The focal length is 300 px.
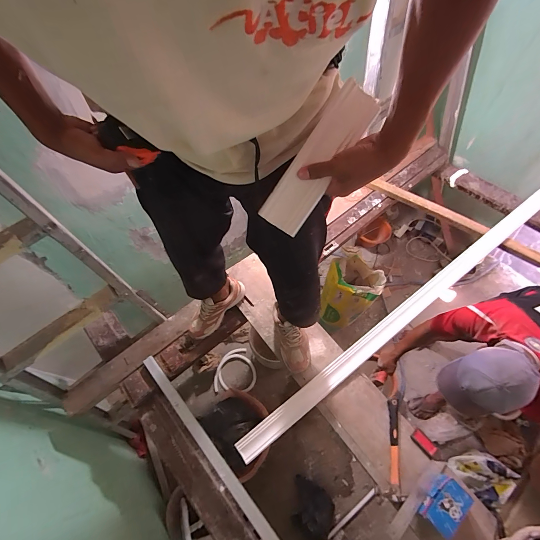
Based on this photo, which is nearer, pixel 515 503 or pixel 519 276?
pixel 515 503

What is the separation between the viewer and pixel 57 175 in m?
0.867

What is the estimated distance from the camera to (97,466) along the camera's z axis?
121.2cm

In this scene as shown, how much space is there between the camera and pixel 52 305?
1.152 m

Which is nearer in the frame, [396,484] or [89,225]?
[396,484]

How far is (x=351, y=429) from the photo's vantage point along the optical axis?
98.5cm

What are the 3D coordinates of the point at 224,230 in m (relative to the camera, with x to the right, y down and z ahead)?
(-0.117, -0.101, 0.752)

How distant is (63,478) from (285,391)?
107.6cm

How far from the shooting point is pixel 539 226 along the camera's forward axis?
1477mm

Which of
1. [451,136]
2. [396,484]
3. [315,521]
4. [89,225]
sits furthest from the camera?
[451,136]

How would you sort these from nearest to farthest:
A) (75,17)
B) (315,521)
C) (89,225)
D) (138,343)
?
(75,17) < (89,225) < (138,343) < (315,521)

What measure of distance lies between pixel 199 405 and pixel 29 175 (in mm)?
1406

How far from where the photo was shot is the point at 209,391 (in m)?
1.753

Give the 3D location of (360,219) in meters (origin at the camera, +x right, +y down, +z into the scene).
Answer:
(0.445, -0.249, 1.447)

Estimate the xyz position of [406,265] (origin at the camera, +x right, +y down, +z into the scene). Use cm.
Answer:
(98.9, -2.9, 214.0)

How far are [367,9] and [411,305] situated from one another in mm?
1153

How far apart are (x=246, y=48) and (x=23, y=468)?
1.345 meters

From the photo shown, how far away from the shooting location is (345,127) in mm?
459

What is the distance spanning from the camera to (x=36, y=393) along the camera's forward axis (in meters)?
1.019

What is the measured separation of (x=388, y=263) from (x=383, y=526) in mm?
1515

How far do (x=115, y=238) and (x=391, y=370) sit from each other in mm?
1317

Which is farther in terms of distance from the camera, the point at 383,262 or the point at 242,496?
the point at 383,262

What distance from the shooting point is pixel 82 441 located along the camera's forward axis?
1.231 metres
